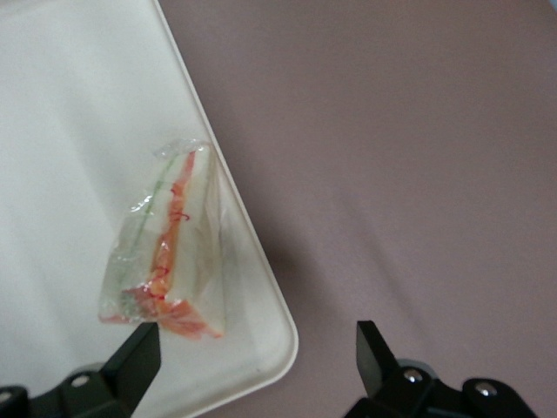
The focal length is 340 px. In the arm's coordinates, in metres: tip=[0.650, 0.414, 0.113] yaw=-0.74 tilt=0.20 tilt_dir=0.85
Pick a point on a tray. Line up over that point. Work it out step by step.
Tray: pixel (97, 91)
Going straight down, the gripper lands at: (272, 286)
Error right in the picture ≈ -0.144 m
Error up in the picture ≈ 0.165 m
Picture right, in the arm's axes = (cos(yaw), sin(yaw)) = (cos(-0.74), sin(-0.74)) = (0.738, -0.674)
Picture up, in the arm's axes = (-sin(yaw), cos(yaw)) = (0.674, 0.738)
Move = error right * picture right + error up * picture up = -0.144 * (0.738, -0.674) + 0.165 * (0.674, 0.738) = (0.005, 0.219) m
Target = tip + move = (0.650, 0.414) + (0.005, 0.219) = (0.655, 0.633) m
Length of the move = sqrt(0.005^2 + 0.219^2) = 0.219 m
Lined up already (within 0.02 m)? 0.219 >= 0.02, so no
